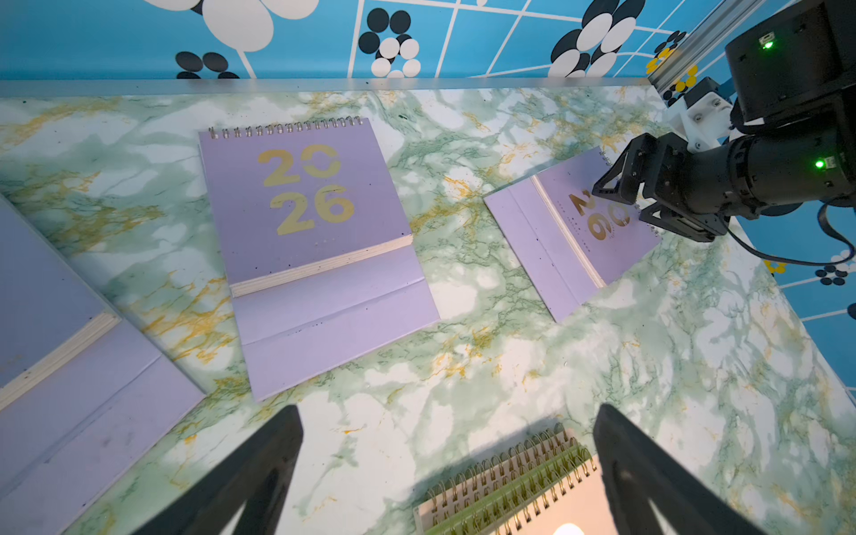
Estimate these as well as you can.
Prompt: What is the forward (approach-axis) distance from the jaw tips to the lilac card-covered calendar at <578, 238>? (Unit: mm) Format: JSON
Response: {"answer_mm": 277}

Prompt: am i left of the lilac card-covered calendar at <578, 238>
Format: JSON
Response: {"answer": true}

